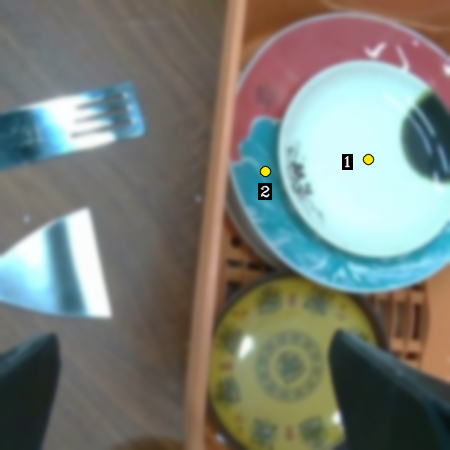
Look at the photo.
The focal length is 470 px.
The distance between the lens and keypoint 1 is 36.4 centimetres.
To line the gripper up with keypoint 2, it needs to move 5.1 centimetres right.
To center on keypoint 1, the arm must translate right.
